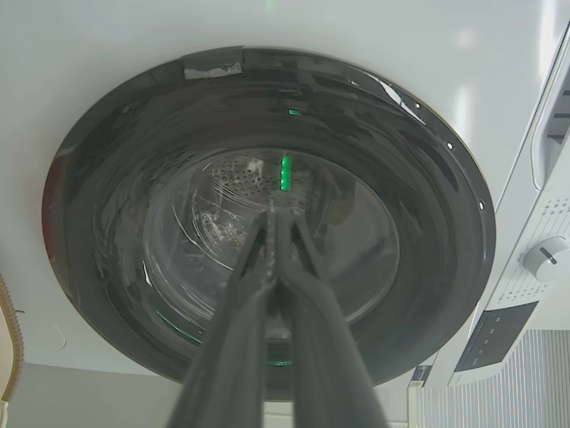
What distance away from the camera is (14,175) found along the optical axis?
1.365 ft

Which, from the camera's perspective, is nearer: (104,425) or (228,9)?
(228,9)

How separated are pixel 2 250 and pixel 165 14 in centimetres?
40.2

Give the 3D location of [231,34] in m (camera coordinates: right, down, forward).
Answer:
(-0.044, -0.148, 0.300)

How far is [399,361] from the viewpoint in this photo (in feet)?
1.62

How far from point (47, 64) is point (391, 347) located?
0.50 meters

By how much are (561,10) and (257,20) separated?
238 mm

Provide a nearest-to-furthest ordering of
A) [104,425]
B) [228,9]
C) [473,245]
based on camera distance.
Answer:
[228,9], [473,245], [104,425]

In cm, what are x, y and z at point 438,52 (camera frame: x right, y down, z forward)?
(12.5, -13.2, 29.5)

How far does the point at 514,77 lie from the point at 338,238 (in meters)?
0.25

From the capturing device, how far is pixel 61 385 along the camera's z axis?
798 millimetres

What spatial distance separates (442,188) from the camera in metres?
0.35

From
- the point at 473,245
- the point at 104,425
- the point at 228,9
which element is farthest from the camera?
the point at 104,425

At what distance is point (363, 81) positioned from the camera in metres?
0.29

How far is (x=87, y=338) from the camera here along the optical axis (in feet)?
2.00

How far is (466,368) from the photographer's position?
63.5 centimetres

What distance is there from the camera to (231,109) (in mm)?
318

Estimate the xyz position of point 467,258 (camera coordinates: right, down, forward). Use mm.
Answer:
(195, 48, 399)

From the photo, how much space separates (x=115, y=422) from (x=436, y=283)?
0.95m

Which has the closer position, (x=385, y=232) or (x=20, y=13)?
(x=20, y=13)

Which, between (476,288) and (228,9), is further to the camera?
(476,288)

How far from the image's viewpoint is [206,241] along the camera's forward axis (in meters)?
0.50

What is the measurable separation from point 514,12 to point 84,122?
0.37 metres
